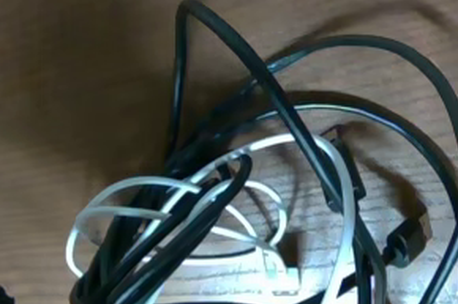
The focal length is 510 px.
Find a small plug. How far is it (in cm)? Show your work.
Position in the image: (411, 235)
Edge pixels: (386, 262), (428, 220)
Size in the image = √((428 - 386)² + (262 - 220)²) = 59 px
Actual size ≈ 2.6 cm
Distance = focal length × actual size / size in the image = 510 × 2.6 / 59 = 22.5 cm
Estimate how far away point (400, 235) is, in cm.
21.8
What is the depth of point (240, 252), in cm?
24.2
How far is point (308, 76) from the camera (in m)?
0.216
